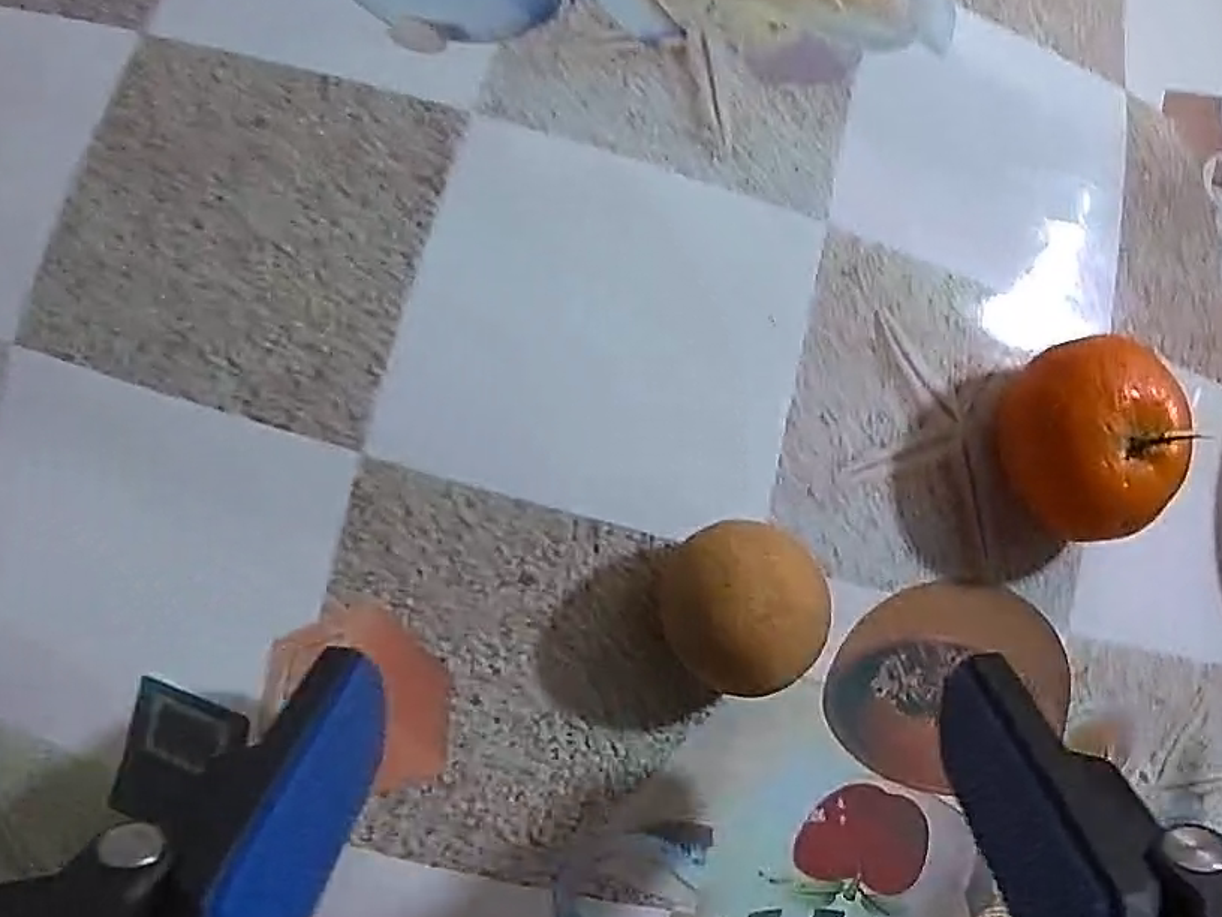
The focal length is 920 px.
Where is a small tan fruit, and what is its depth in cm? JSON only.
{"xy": [739, 609], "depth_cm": 12.7}
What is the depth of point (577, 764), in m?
0.138
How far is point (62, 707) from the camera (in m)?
0.121
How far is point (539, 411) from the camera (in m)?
0.146
